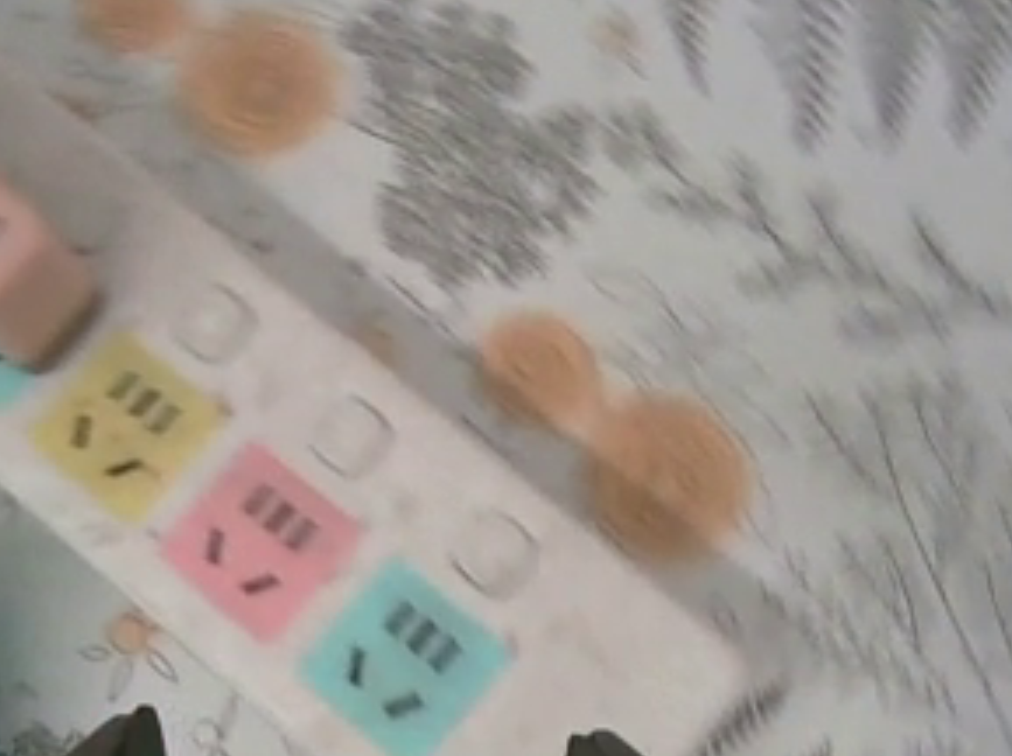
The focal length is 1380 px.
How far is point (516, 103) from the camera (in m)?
0.350
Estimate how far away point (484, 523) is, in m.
0.302
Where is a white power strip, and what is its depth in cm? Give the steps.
Position in the image: (320, 533)
Endpoints: (71, 541), (281, 288)
Apparent span = √((281 − 71)² + (541 − 288)²) = 329 px
Actual span ≈ 7.5 cm
Distance = focal length × actual span / apparent span = 1380 × 7.5 / 329 = 31.5 cm
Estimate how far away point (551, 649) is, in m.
0.298
